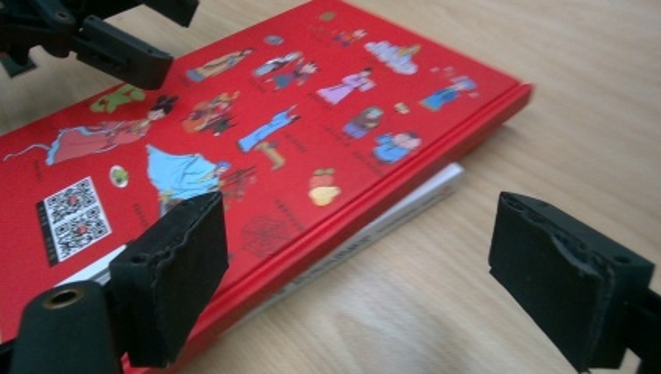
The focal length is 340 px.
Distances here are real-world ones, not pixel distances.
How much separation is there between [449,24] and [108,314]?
28.9 centimetres

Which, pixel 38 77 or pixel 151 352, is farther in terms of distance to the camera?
pixel 38 77

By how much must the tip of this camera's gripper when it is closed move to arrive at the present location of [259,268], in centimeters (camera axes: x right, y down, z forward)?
(-3.4, 2.4, 1.2)

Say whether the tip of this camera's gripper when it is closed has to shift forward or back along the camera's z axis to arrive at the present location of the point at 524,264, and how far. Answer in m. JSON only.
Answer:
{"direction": "back", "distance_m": 0.034}

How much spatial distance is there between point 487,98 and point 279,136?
0.105 m

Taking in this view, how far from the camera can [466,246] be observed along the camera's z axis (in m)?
0.151

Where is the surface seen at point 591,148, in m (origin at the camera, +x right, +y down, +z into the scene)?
(0.140, -0.020, 0.179)

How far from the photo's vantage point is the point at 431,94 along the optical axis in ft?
0.571

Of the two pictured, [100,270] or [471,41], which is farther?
[471,41]

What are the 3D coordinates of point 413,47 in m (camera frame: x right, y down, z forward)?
(0.051, -0.083, 0.202)

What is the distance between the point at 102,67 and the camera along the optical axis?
0.564ft

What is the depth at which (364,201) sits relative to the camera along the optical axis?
13.9cm

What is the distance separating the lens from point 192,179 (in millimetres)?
149

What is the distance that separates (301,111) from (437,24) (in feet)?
0.533

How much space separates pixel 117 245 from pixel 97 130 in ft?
0.295

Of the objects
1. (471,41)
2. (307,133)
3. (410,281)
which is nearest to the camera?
(410,281)

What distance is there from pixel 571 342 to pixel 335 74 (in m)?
0.164

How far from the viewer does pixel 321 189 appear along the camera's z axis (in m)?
0.143

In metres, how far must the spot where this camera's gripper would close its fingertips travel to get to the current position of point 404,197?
0.045

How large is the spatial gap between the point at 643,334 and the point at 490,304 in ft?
0.265

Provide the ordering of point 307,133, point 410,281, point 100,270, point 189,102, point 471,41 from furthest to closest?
point 471,41, point 189,102, point 307,133, point 410,281, point 100,270

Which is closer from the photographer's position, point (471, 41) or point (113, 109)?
point (113, 109)

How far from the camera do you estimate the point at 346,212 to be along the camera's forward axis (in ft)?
0.448

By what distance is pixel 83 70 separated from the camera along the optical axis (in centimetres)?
26.4

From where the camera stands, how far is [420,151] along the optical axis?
15.2 cm

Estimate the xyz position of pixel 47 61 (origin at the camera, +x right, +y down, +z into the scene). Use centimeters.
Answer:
(-23.2, -10.4, 27.7)

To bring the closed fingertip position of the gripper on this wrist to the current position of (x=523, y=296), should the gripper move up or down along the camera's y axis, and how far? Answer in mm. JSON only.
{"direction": "down", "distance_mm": 20}
